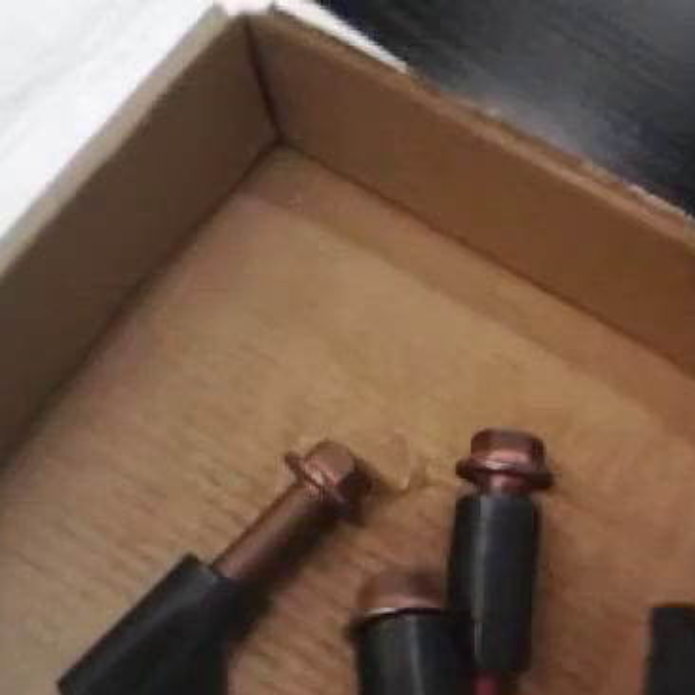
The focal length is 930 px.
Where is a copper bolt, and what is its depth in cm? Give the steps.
Location: (329, 488)
Endpoints: (253, 585), (345, 448)
Span in the image = sqrt((345 - 253)^2 + (585 - 448)^2) = 165 px
Real span: about 3.5 cm
Depth = focal length * real span / span in the image = 930 * 3.5 / 165 = 19.7 cm
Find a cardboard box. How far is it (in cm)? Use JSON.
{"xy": [299, 247], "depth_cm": 23.1}
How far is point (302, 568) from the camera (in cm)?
20.4
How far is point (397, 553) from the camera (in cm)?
20.8
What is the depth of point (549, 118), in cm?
25.5
